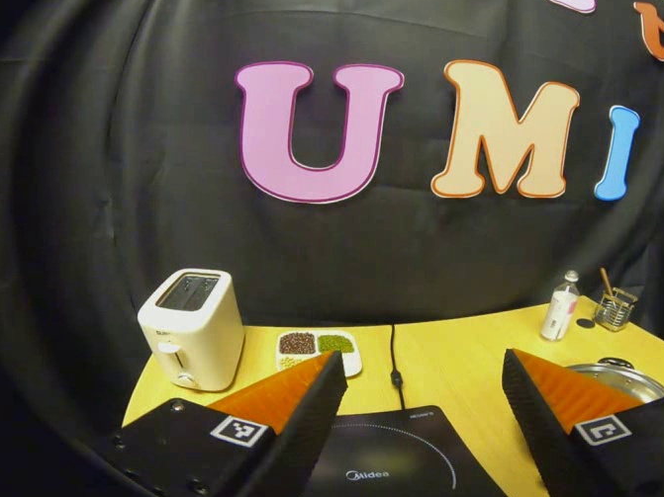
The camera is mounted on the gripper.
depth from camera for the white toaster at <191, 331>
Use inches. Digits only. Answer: 17
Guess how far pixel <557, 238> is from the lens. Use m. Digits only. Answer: 0.63
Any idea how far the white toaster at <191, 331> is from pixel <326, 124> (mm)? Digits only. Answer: 441
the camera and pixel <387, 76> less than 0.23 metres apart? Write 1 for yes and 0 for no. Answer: 0
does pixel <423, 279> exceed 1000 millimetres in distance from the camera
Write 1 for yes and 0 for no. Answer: 0
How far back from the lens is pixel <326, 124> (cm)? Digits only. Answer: 52
